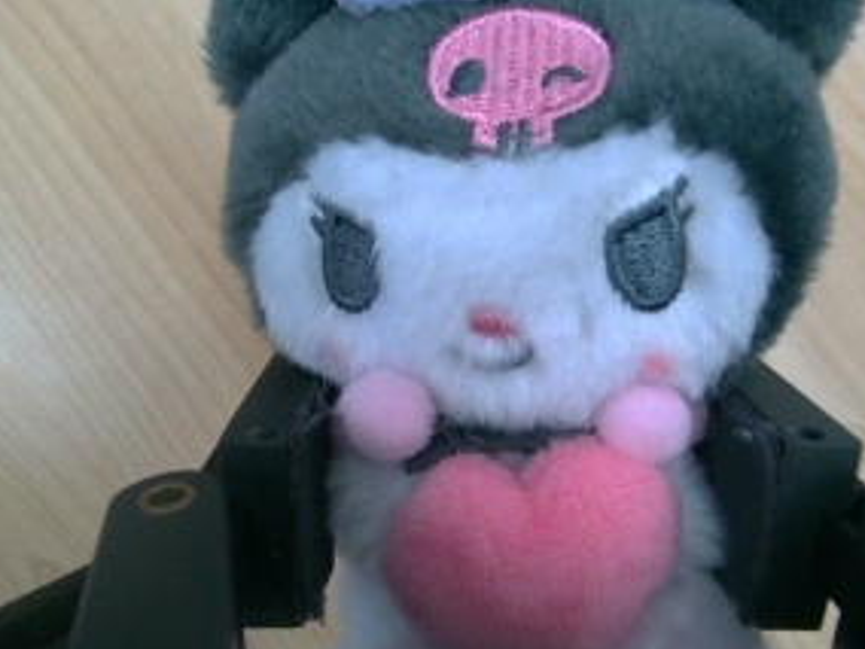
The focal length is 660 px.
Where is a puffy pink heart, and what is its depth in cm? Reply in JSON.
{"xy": [531, 553], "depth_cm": 7.2}
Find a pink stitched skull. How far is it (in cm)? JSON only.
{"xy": [522, 62], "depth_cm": 6.9}
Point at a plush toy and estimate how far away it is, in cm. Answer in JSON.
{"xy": [531, 202], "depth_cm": 7.1}
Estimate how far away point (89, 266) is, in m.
0.254
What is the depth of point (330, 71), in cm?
7.2
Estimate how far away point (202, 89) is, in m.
0.257
